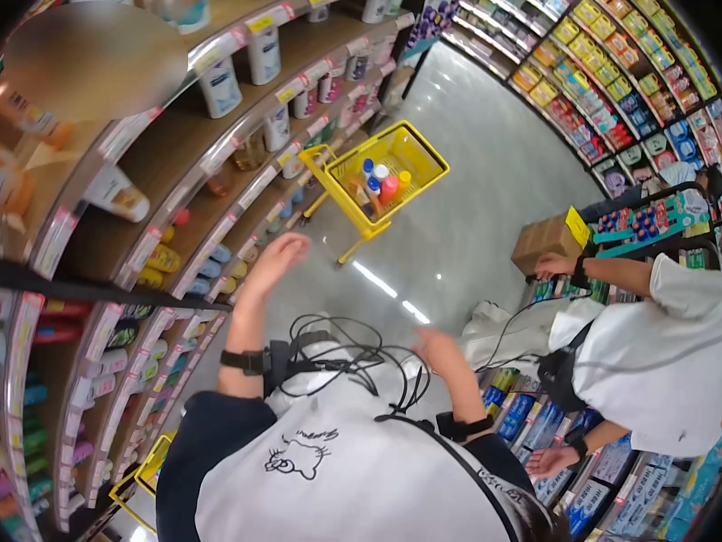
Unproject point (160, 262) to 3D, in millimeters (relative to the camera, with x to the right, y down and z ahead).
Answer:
(-477, -25, 536)

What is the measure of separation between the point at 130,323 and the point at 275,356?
0.484 meters

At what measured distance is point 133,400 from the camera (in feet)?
2.516

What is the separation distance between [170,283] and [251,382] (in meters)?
0.486

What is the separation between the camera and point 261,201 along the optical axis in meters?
0.946

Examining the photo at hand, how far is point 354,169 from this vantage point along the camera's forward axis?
102.8cm

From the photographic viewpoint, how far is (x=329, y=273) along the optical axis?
54.53 inches

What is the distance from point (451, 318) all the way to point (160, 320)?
1422 mm

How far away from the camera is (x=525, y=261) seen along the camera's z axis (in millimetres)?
1447

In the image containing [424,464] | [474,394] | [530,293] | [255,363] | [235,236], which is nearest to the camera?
[424,464]

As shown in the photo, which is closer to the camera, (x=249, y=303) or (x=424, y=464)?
(x=424, y=464)

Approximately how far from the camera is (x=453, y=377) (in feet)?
1.360

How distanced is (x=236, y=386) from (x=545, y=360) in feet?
2.393

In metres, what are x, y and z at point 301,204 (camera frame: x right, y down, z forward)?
(-0.287, -0.326, 1.316)

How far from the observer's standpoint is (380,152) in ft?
3.493

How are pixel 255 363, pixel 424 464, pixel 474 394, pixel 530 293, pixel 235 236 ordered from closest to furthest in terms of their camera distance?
pixel 424 464
pixel 255 363
pixel 474 394
pixel 235 236
pixel 530 293

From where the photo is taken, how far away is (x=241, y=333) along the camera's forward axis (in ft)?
1.146

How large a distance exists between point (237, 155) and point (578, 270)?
38.56 inches

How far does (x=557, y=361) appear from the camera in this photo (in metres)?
0.557

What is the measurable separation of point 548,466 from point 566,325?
411 mm

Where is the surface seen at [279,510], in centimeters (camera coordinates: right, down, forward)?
(-5.0, 15.0, 12.0)

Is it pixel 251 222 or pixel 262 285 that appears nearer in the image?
pixel 262 285
